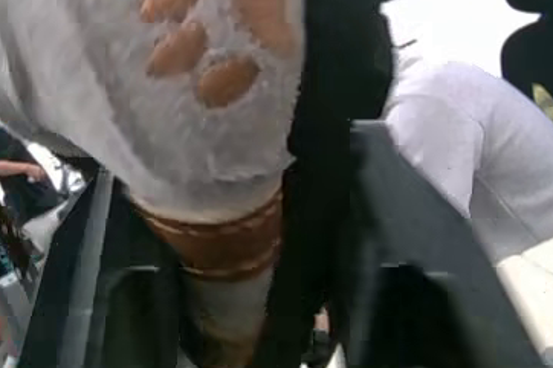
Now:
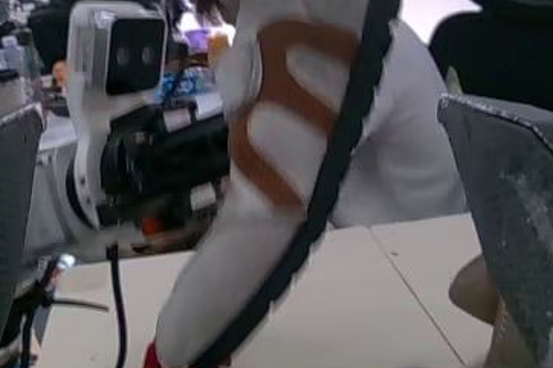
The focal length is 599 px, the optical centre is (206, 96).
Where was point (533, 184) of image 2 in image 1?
on the gripper
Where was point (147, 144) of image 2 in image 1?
moved
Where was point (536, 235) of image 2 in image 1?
on the gripper
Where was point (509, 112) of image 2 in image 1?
on the gripper
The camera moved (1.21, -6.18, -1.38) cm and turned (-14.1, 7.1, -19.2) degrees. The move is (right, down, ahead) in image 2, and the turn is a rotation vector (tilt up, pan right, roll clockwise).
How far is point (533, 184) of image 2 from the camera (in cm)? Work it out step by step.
In image 1: it moves with the camera, so can't triangulate
Depth by eye ≈ 7.4 cm
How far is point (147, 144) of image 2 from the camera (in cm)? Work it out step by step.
In image 1: it moved, so can't triangulate
Depth by eye ≈ 28.4 cm
